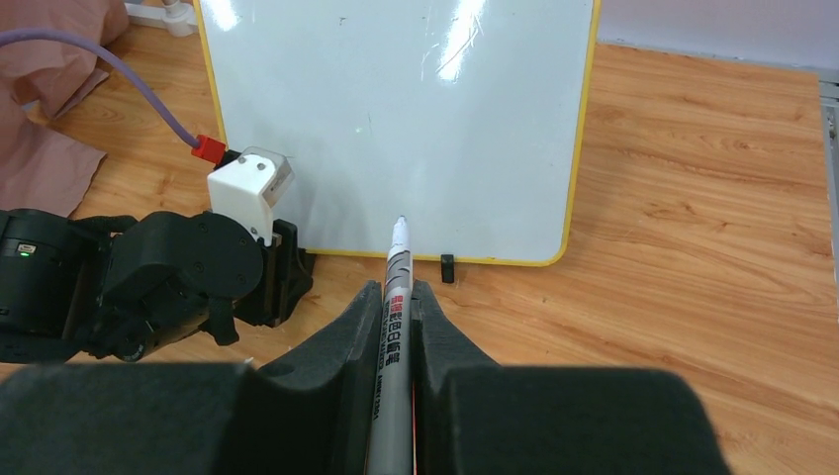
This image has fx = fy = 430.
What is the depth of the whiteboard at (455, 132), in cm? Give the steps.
Real size ≈ 33.5 cm
Edges: (225, 132), (581, 132)
Apparent size = 581 - 225 = 356 px
Distance = focal length * real size / apparent size = 430 * 33.5 / 356 = 40.5 cm
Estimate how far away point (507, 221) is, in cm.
41.8
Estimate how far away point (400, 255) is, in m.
0.16
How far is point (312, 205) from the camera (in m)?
0.43
